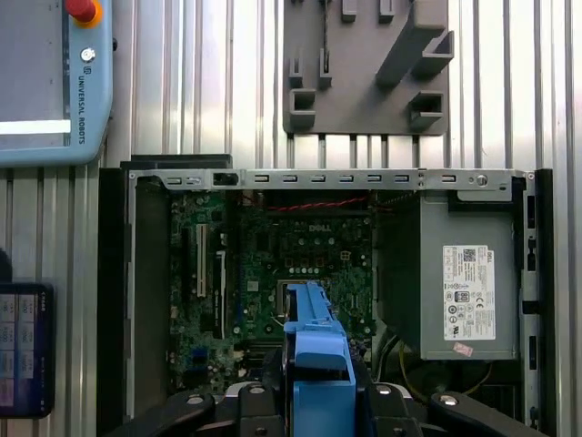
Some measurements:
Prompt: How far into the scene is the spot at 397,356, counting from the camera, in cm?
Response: The depth is 43.8 cm.

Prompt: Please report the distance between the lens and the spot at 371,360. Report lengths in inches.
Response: Maybe 17.0 in.

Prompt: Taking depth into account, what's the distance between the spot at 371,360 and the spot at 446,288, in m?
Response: 0.181 m

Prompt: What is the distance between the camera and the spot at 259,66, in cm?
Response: Maybe 45.5 cm.

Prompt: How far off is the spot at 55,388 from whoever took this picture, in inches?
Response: The spot at 55,388 sits about 17.7 in away.

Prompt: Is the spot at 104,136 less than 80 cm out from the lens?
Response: Yes.

